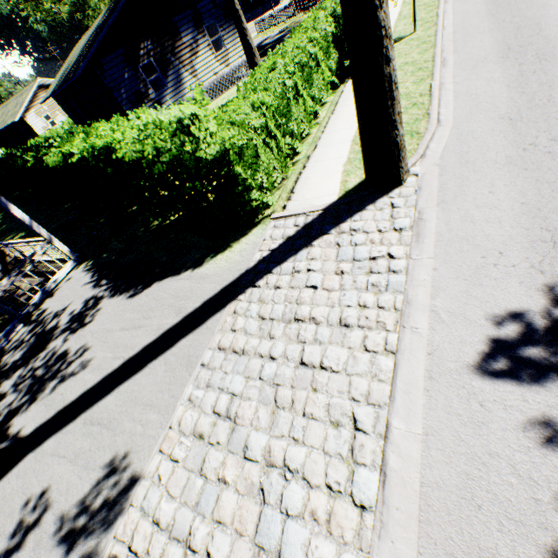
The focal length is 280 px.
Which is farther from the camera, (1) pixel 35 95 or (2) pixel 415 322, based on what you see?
(1) pixel 35 95

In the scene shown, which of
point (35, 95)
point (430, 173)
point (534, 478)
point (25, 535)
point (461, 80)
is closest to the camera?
point (534, 478)

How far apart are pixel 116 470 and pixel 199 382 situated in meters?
1.75

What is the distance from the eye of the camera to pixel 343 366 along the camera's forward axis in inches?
157

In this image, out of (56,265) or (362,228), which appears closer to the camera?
(362,228)

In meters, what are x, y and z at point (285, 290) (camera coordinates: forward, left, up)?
(5.37, -0.13, -0.23)

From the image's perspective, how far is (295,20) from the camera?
97.7ft

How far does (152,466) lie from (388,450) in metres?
3.41

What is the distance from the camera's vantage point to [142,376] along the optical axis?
214 inches

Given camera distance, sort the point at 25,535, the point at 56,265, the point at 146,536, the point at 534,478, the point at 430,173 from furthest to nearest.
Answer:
the point at 56,265
the point at 430,173
the point at 25,535
the point at 146,536
the point at 534,478

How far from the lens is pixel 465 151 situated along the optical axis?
19.7 ft

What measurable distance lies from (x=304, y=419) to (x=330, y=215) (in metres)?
4.26

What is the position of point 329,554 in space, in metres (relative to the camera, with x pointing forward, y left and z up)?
(2.83, -0.51, -2.80)

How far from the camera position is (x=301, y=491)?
3234mm

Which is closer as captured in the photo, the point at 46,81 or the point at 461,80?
the point at 461,80

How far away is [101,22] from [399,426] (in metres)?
24.1

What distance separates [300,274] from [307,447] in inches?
117

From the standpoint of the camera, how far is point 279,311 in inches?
200

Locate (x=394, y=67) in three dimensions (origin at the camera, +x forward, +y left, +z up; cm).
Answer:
(475, -197, 360)

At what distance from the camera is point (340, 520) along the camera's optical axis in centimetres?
296

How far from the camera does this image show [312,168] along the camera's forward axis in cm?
788

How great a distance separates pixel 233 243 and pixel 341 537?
5876 mm

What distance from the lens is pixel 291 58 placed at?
329 inches
